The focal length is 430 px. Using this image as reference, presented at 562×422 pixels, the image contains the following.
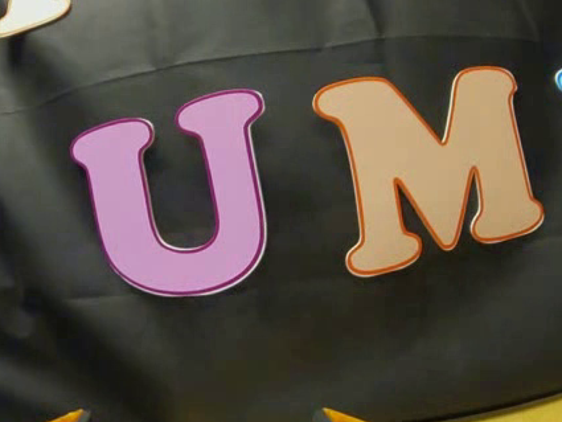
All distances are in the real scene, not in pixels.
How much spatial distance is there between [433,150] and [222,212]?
1.072 feet

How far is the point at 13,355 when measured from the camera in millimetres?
593

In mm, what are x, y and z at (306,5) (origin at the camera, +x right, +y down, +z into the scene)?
(52, -363, 595)

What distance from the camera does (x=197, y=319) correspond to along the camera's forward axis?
2.009 ft

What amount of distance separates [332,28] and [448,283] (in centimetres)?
47.0

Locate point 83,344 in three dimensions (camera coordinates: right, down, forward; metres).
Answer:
(-0.322, 0.254, 0.617)

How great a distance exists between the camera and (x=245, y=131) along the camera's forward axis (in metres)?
0.591

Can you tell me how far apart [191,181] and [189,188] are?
0.011m

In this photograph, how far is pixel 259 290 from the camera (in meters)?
0.605

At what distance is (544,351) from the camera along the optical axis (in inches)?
23.62

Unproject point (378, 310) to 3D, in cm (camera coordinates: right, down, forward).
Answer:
(15.1, 16.6, 61.3)

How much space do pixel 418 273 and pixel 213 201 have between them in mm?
328

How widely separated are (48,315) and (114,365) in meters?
0.149

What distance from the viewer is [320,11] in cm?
59.4

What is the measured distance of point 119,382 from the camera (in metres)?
0.634

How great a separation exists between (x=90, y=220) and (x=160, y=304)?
0.611ft

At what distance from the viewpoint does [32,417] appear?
59.0cm

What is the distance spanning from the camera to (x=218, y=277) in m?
0.603
